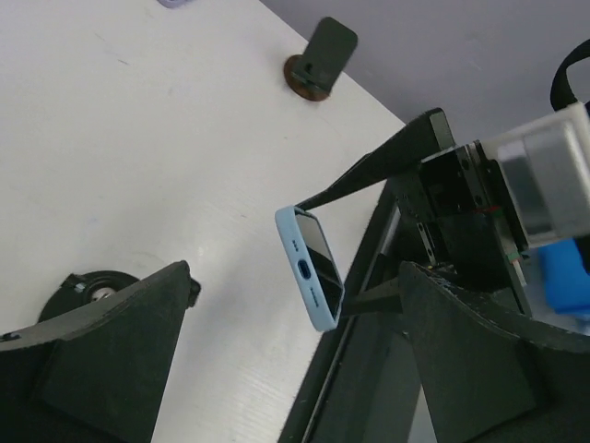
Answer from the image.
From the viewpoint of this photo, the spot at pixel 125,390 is 9.4cm away.
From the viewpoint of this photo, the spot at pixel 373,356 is 48.9cm away.
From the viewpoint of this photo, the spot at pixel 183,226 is 43.4cm away.
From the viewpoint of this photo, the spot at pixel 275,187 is 51.4cm away.
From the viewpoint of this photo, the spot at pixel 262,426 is 39.7cm away.
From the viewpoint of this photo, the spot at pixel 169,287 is 12.5cm away.
